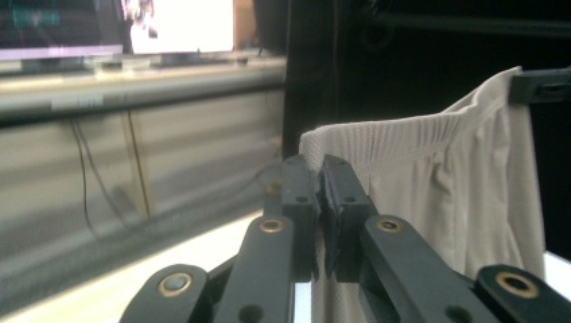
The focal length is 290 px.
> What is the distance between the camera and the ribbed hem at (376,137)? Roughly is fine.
It's 5 inches away.
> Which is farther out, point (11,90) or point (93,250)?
I'd go with point (93,250).
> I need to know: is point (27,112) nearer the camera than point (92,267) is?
Yes
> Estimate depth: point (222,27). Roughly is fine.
Approximately 71 inches.
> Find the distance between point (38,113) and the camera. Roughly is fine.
It's about 42 inches away.
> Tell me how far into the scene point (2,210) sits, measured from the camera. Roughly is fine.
Depth: 45 inches.
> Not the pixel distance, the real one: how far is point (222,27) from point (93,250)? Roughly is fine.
The distance is about 56 inches.
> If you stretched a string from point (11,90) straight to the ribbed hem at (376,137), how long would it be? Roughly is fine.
53 inches or so.
